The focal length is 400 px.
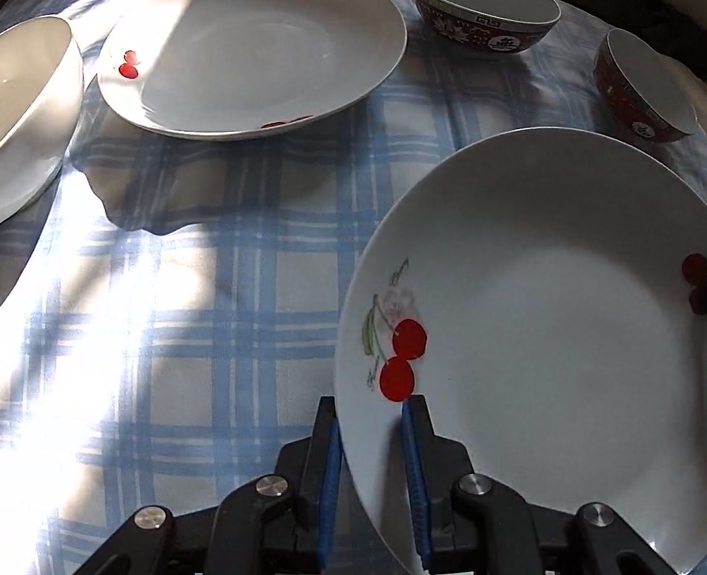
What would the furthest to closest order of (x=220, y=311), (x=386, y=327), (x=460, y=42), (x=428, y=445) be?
1. (x=460, y=42)
2. (x=220, y=311)
3. (x=386, y=327)
4. (x=428, y=445)

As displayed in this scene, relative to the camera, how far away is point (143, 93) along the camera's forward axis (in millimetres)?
201

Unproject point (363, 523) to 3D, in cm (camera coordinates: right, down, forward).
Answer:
(0.3, 10.3, 15.5)

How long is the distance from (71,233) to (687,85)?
2.248 feet

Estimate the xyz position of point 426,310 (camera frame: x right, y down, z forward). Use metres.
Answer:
(0.025, 0.008, 0.137)

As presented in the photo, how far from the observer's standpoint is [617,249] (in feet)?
0.480

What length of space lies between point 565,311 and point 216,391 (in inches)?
5.87

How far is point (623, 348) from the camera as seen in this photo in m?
0.142

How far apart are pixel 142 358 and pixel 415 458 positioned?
13.1cm

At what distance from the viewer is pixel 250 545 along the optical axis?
0.195ft

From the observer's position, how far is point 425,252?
5.29 inches

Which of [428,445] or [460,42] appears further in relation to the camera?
[460,42]

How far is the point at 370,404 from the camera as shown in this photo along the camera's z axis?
0.389 feet

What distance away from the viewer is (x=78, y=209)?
0.175 meters

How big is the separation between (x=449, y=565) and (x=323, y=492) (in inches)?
1.21

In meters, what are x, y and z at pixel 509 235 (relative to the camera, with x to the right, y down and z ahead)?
(0.059, -0.020, 0.145)

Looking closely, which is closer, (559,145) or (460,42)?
(559,145)

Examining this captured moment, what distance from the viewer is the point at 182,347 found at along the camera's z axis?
165 millimetres

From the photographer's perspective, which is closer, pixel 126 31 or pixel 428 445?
pixel 428 445

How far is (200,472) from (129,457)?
3.4 cm

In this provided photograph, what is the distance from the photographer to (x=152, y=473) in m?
0.145

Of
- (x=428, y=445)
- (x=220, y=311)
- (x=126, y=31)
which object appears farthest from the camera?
(x=126, y=31)

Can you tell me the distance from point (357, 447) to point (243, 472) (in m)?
0.072
